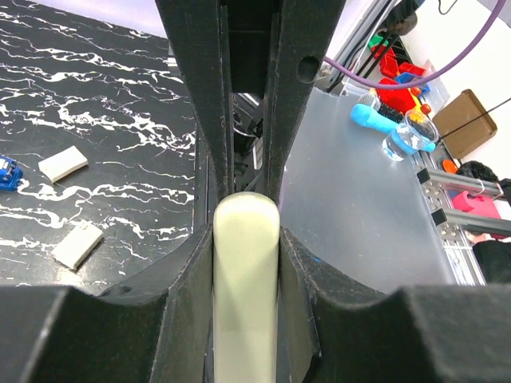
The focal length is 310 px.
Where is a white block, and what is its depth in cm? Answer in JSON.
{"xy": [63, 163], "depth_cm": 43.1}
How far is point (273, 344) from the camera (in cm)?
14.4
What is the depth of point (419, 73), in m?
2.57
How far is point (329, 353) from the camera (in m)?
0.06
